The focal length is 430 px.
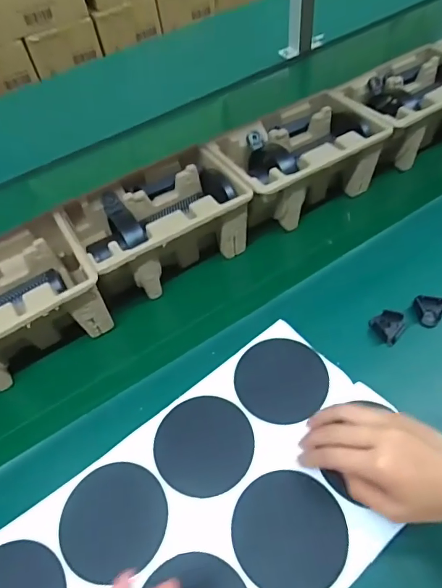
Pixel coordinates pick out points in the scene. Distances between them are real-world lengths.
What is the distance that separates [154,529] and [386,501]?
0.193 metres

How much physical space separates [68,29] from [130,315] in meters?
1.511

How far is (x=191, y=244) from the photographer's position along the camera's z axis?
600 millimetres

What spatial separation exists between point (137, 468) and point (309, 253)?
1.386 feet

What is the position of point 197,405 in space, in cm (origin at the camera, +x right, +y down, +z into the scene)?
(-2.3, 11.3, 43.1)

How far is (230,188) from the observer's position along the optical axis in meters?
0.563

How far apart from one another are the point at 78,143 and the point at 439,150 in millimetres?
789

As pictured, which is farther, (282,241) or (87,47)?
(87,47)

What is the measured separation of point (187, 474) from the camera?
15.47 inches

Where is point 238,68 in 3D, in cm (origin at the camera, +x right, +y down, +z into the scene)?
(4.1, -53.3, 100.8)

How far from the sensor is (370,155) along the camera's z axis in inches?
24.24

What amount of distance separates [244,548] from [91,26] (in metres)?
1.869

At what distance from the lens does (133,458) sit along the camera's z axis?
1.322 ft

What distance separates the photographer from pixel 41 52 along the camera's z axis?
5.185 ft

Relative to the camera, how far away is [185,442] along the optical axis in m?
0.411

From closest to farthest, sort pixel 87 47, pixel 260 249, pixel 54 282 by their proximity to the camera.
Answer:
pixel 54 282 → pixel 260 249 → pixel 87 47

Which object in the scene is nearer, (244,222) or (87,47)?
(244,222)

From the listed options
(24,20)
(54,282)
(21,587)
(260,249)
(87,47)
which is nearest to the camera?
(21,587)

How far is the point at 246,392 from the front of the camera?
1.422 ft

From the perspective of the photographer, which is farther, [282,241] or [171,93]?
[171,93]

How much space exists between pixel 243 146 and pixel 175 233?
19.9 centimetres

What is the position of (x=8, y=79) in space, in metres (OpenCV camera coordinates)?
(-0.767, -0.778, 1.548)

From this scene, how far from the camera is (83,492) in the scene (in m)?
0.391
